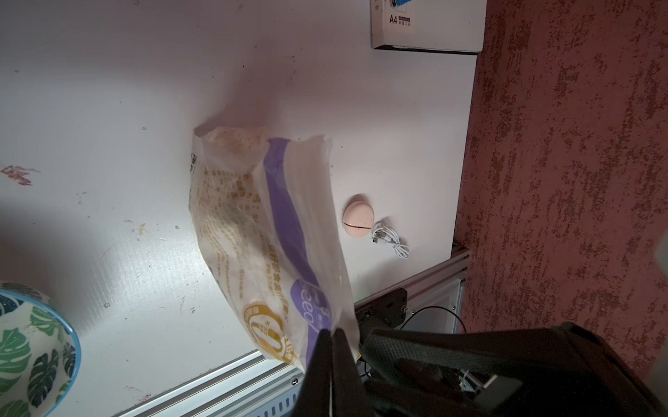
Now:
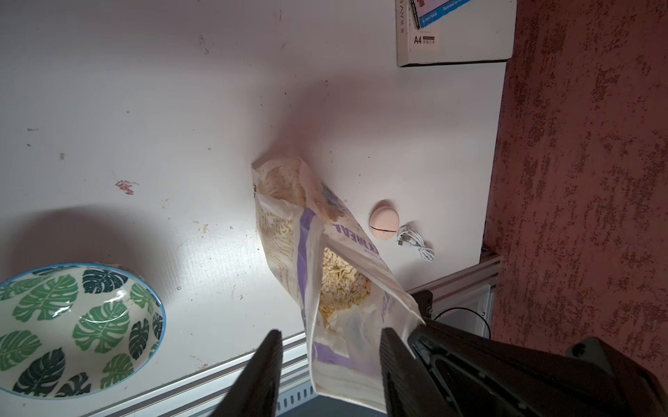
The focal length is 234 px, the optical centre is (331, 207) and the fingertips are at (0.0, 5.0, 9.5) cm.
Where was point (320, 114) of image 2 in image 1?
[286, 94]
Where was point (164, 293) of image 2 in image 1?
[84, 313]
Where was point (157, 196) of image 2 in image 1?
[68, 188]
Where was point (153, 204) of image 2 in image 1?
[65, 199]
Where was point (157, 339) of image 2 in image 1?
[68, 377]
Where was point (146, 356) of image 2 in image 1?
[53, 401]
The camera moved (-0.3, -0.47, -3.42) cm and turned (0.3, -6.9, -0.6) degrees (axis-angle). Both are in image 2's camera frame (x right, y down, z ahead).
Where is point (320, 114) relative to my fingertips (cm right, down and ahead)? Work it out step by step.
Match in image 1: (286, 94)
Lens distortion: small
Corrected for the turn = (286, 94) rotated by (-0.3, 6.9, 0.6) degrees = (316, 97)
Shift in y = 97 − 114 = -17 px
Pixels from centre = 97 − 207 = -110 px
Depth = (focal length × move down − pixels from centre × move ahead) / shift = (234 × (-0.47) − (-110) × (-3.42)) / (-17) = (-109.98 − 376.2) / (-17) = -486.18 / (-17) = 28.6 cm
Right of the camera ≈ -1.2 cm
Down from the camera ≈ -10.6 cm
From the fingertips = (right, down, depth) − fingertips = (-1.2, -10.6, 28.6) − (0.0, 5.0, 9.5) = (-1.2, -15.6, 19.1) cm
Between the fingers? no
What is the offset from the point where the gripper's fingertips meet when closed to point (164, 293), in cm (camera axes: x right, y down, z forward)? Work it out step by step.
Match in image 1: (84, 313)
Lens distortion: small
Corrected for the turn = (84, 313) rotated by (-0.3, 6.9, 0.6) degrees = (136, 301)
Shift in x = 136 − 164 = -28 px
Pixels from centre = 136 − 331 = -195 px
Depth = (focal length × move right − pixels from centre × move ahead) / shift = (234 × (-0.3) − (-195) × (-3.42)) / (-28) = (-70.2 − 666.9) / (-28) = -737.1 / (-28) = 26.3 cm
Right of the camera ≈ -18.8 cm
Down from the camera ≈ 9.1 cm
From the fingertips = (right, down, depth) − fingertips = (-18.8, 9.1, 26.3) − (0.0, 5.0, 9.5) = (-18.8, 4.1, 16.8) cm
Between the fingers? no
